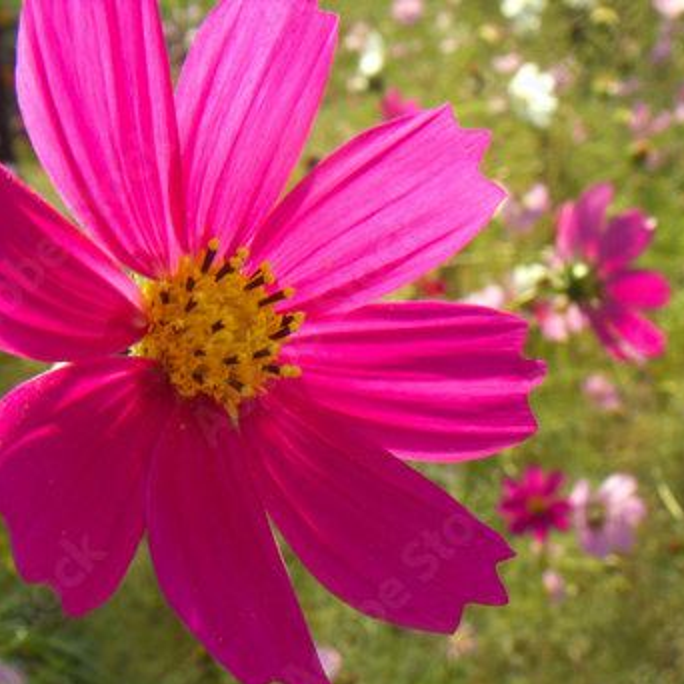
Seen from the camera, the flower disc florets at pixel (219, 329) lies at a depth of 118 mm.
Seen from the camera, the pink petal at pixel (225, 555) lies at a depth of 110 mm.
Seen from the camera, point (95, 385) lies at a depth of 106 mm.
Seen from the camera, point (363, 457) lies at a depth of 119 mm.
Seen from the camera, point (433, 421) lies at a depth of 120 mm.
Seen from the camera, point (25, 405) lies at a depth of 97 mm.
